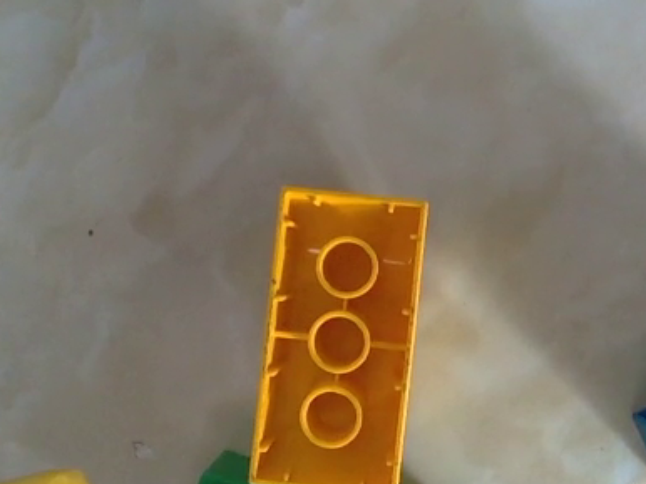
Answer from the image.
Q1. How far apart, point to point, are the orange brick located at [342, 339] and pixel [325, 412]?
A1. Best guess: 1.7 cm.

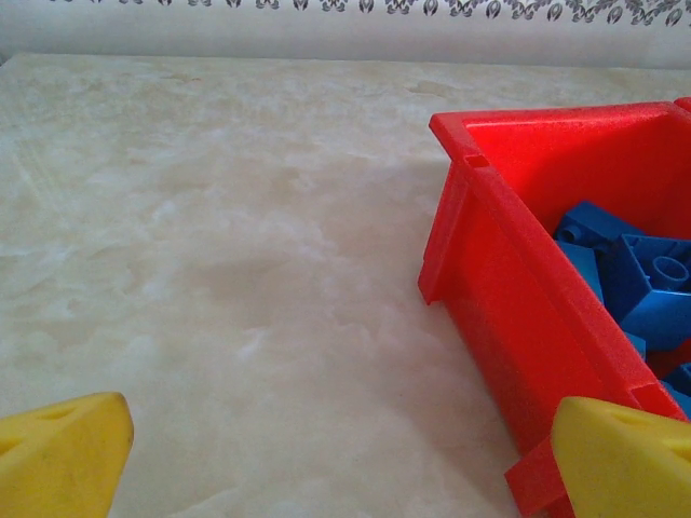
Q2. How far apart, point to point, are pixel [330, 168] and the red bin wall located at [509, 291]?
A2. Best guess: 16.3 cm.

